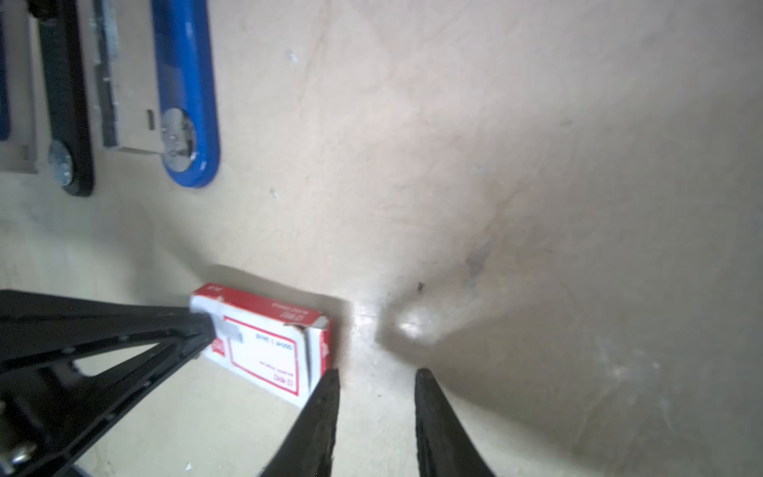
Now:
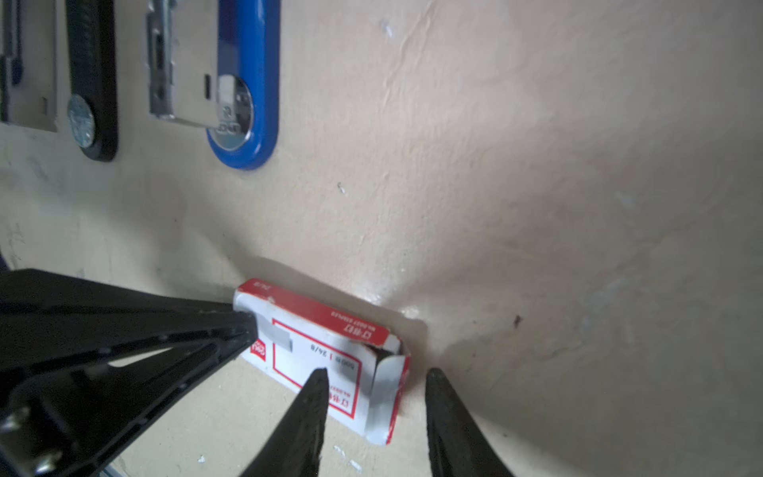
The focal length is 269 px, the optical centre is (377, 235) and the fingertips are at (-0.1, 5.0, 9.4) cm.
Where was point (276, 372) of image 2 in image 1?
[234, 366]
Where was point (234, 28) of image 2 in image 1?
[174, 69]
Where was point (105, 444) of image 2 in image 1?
[75, 437]
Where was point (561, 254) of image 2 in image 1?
[443, 224]
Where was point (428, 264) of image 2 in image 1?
[347, 249]
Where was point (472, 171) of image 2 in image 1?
[369, 165]
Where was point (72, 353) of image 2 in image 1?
[37, 352]
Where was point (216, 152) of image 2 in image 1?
[171, 175]
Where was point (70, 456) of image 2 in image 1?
[44, 448]
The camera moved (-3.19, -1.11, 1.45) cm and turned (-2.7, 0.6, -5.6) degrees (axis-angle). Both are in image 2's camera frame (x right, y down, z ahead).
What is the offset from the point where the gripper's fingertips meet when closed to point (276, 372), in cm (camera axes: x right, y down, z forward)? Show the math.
In image 1: (234, 366)
Lens distortion: small
Without the rotation = (234, 366) rotated by (2.7, -0.6, 5.6) degrees = (222, 337)
Shift in x = 222 - 276 = -54 px
Pixels from centre = 222 - 377 = -155 px
Depth = (focal length * move right - pixels from centre * move ahead) / shift = (269 * (-3.19) - (-155) * 1.45) / (-54) = (-858.11 - (-224.75)) / (-54) = -633.36 / (-54) = 11.7 cm
Right of the camera ≈ -4.4 cm
Down from the camera ≈ 5.6 cm
From the fingertips = (right, down, depth) - fingertips = (-4.4, 5.6, 11.7) - (-0.1, 5.0, 9.4) = (-4.3, 0.6, 2.3) cm
Is that point where the fingertips would close? no
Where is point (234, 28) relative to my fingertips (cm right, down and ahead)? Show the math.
In image 1: (174, 69)
Lens distortion: small
Without the rotation = (174, 69) rotated by (2.7, -0.6, 5.6) degrees = (181, 29)
Shift in x = 181 - 234 = -53 px
Pixels from centre = 181 - 377 = -196 px
Depth = (focal length * move right - pixels from centre * move ahead) / shift = (269 * (-3.19) - (-196) * 1.45) / (-53) = (-858.11 - (-284.2)) / (-53) = -573.91 / (-53) = 10.8 cm
Right of the camera ≈ -5.8 cm
Down from the camera ≈ -7.8 cm
From the fingertips = (right, down, depth) - fingertips = (-5.8, -7.8, 10.8) - (-0.1, 5.0, 9.4) = (-5.7, -12.8, 1.4) cm
Is that point where the fingertips would close? no
